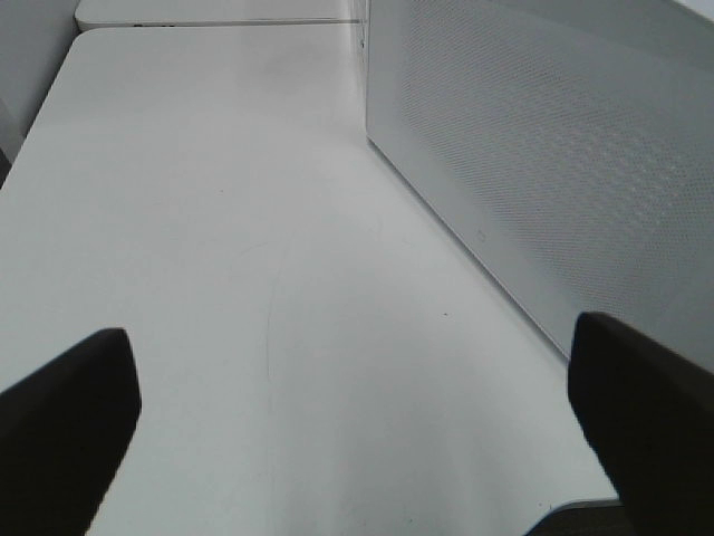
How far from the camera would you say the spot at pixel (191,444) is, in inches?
It's 13.8 inches away.
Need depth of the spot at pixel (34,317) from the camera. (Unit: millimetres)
Its depth is about 413 millimetres.
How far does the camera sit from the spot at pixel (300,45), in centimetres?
About 66.3 centimetres from the camera.
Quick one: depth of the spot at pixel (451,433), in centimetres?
35.5 centimetres or so.
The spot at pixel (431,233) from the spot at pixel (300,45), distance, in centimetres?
Around 32.8 centimetres.
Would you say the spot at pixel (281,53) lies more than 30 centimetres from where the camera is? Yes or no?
yes
